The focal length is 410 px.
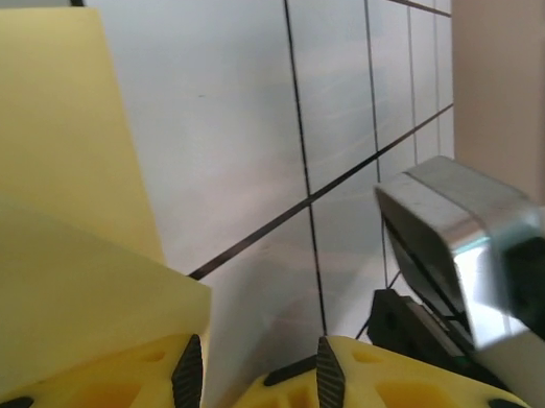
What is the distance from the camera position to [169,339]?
0.09 m

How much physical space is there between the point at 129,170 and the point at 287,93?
90 millimetres

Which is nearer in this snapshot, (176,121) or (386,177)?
(176,121)

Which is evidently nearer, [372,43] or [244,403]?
[244,403]

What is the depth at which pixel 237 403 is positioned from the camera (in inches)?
5.48

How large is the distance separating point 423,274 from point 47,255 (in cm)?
10.2

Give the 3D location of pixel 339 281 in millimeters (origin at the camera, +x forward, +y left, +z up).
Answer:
(228, -37, -42)

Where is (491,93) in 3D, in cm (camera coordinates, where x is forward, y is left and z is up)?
(54.9, -28.6, 14.5)

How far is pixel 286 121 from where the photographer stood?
174mm

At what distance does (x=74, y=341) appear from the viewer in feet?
0.28

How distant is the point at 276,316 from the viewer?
17.3 centimetres

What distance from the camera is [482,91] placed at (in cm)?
55.3

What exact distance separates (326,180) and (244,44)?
0.09 metres

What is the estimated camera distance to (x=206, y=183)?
0.436 ft

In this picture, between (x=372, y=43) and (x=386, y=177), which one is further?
(x=386, y=177)

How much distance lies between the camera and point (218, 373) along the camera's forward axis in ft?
0.46

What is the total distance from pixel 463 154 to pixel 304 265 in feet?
1.57

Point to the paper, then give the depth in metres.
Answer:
(26, 212), 0.081 metres
